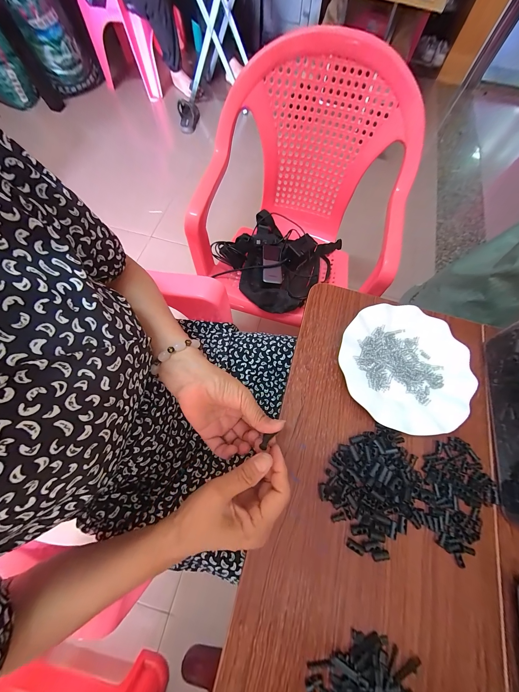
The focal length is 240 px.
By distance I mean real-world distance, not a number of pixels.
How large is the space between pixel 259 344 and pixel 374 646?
1.360ft

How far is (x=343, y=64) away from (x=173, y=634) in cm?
141.8

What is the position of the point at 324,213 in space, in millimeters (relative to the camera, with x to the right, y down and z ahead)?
(193, -396, 703)

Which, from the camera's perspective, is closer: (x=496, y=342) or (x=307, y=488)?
(x=307, y=488)

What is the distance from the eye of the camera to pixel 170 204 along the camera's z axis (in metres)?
1.733

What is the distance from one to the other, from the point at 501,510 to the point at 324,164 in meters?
0.767

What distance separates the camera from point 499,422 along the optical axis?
322 millimetres

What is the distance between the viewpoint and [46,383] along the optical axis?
174 millimetres

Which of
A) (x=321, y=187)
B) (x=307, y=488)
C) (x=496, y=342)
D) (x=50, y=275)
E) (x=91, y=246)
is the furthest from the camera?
(x=321, y=187)

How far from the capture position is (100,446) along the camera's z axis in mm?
203

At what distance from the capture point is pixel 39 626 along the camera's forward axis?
21.2 centimetres

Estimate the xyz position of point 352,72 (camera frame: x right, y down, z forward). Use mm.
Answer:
(191, -564, 487)

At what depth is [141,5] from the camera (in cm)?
112.3

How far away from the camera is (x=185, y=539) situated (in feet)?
0.695

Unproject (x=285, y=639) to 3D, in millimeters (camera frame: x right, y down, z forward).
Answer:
(27, 311, 250)

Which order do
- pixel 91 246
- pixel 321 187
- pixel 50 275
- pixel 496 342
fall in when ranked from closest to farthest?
pixel 50 275, pixel 91 246, pixel 496 342, pixel 321 187

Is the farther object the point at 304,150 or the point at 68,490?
the point at 304,150

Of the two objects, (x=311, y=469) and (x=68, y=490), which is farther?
(x=311, y=469)

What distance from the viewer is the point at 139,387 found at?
0.814ft

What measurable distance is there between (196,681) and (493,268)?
4.008 ft

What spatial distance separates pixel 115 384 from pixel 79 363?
0.111ft

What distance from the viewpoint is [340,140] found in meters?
0.573

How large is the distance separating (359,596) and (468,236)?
62.74 inches
